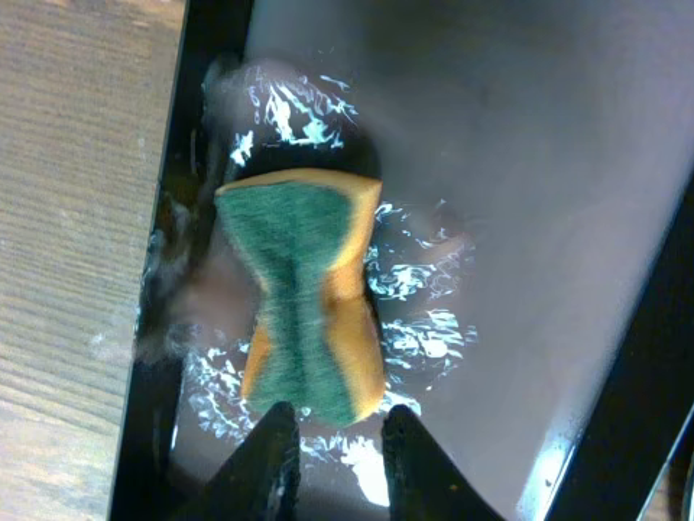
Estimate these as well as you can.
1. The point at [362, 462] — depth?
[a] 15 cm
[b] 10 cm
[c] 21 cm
c
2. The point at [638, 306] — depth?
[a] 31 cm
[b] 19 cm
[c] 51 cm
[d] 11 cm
b
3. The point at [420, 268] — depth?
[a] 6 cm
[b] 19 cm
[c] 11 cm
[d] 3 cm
b
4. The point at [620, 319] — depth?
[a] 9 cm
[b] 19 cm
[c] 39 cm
b
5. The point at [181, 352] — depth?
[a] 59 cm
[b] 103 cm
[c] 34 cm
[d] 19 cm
d
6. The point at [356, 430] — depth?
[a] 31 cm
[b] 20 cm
b
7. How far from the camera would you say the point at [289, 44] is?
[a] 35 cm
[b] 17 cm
b
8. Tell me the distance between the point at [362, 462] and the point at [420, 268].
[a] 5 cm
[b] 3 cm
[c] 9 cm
c
